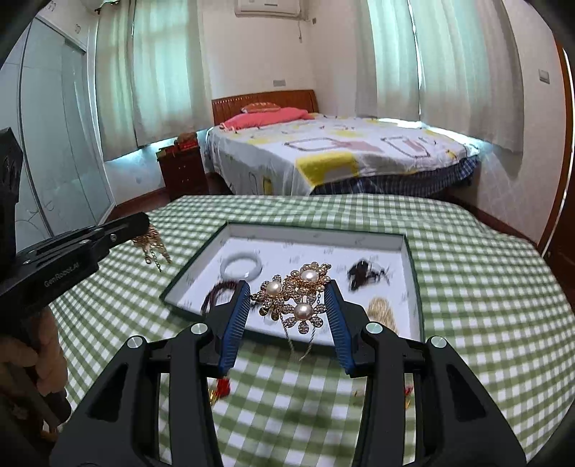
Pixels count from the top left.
Give the depth of pixel (417, 351) relative to the camera. Give it in cm. Format: JSON Answer: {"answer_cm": 6.5}
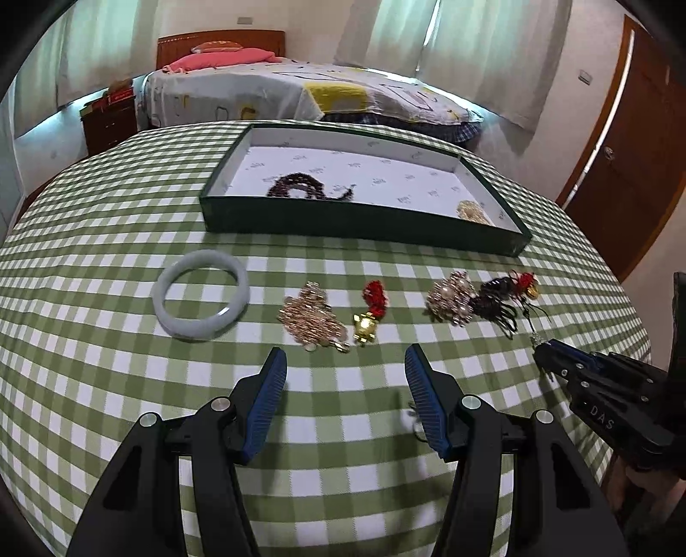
Give the depth of pixel (516, 184) relative to the camera. Give it in cm. Format: JSON Answer: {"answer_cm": 48.1}
